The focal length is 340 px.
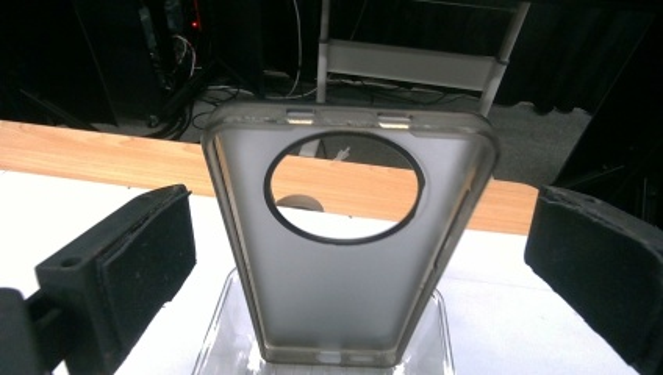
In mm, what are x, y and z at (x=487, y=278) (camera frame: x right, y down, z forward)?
(117, 68, 252)

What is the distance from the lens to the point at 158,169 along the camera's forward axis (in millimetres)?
355

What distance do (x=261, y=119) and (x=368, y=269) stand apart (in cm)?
8.1

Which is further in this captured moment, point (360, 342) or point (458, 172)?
point (360, 342)

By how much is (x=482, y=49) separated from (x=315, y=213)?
1536mm

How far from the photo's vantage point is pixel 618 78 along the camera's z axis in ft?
3.03

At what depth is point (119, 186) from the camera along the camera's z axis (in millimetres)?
306

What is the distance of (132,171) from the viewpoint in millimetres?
349

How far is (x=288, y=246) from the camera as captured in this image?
5.12 inches

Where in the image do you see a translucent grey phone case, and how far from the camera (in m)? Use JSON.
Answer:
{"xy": [344, 297], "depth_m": 0.155}

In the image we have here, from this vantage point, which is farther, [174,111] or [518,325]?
[174,111]

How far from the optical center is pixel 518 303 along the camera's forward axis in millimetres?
239

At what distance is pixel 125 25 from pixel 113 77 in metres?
0.23

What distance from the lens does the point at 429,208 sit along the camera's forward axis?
0.11m

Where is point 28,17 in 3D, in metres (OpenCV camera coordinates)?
(-0.987, -0.556, 1.109)

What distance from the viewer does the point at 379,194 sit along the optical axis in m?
0.33
